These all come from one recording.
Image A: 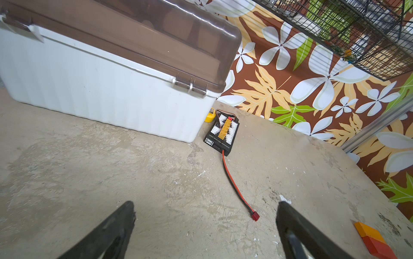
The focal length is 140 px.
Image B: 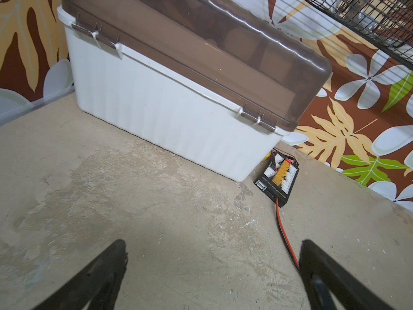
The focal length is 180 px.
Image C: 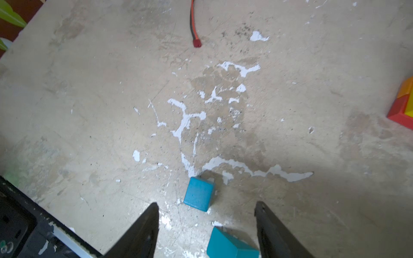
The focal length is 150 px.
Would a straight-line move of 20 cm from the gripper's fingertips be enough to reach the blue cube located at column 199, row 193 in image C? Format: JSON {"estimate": true}
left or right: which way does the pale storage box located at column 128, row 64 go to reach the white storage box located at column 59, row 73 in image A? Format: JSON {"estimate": "left"}
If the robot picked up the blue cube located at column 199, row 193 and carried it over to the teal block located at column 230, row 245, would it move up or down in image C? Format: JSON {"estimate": "down"}
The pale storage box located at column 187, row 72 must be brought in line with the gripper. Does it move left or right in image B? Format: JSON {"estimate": "right"}
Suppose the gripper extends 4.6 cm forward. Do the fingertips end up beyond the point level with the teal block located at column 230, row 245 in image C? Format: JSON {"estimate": true}
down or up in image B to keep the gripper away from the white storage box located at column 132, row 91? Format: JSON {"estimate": "down"}
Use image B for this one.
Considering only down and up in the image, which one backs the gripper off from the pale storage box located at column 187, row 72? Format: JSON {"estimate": "down"}
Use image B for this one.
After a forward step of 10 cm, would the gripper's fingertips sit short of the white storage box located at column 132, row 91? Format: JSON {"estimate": true}
